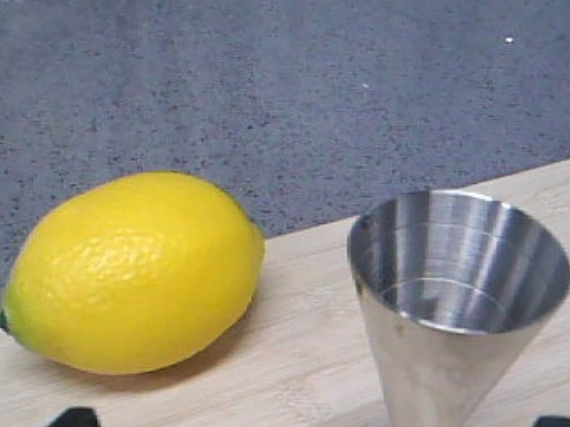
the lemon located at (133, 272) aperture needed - 7.6 cm
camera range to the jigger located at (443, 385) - 17.4 cm
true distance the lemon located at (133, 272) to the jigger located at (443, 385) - 12.1 cm
